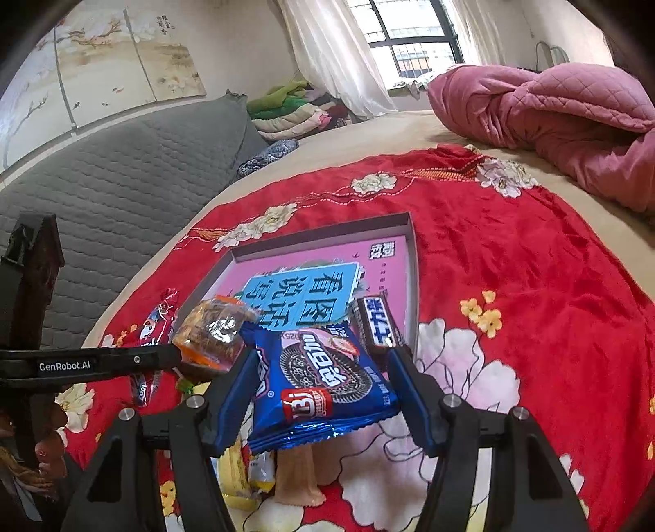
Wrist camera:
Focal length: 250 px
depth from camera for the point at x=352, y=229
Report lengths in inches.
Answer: It's about 12.9 inches away.
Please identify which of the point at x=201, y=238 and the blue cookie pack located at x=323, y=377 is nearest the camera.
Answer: The blue cookie pack located at x=323, y=377 is nearer the lens.
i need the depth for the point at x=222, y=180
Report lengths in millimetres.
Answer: I'd estimate 1117 millimetres.
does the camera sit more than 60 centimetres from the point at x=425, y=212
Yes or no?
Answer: no
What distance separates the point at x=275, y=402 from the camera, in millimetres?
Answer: It's about 87 millimetres away.
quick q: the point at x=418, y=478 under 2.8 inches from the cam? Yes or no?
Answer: no
